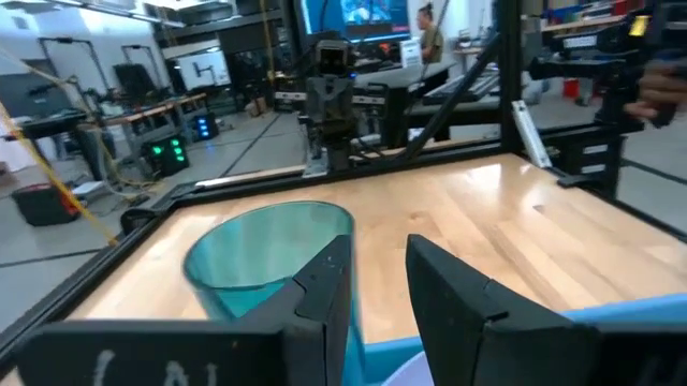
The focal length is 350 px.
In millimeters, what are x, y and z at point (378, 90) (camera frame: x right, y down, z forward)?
(51, -171, 558)

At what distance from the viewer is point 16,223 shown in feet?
12.226

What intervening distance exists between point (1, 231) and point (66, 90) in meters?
1.651

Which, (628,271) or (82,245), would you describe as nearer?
(628,271)

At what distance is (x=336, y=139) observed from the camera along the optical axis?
72.3 cm

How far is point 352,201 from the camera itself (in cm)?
63.2

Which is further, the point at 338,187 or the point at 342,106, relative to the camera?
the point at 338,187

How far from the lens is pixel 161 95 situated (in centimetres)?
492.2

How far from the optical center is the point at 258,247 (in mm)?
216

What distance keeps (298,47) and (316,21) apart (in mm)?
64

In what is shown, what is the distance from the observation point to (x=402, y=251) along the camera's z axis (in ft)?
1.479

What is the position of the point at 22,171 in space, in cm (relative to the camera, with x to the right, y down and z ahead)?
(-405.8, -32.2, 430.1)

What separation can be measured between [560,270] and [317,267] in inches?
14.58

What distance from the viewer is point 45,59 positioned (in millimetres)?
4233

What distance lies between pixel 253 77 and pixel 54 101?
242.2cm

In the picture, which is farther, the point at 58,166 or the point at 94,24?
the point at 94,24

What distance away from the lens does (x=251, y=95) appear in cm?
528.9
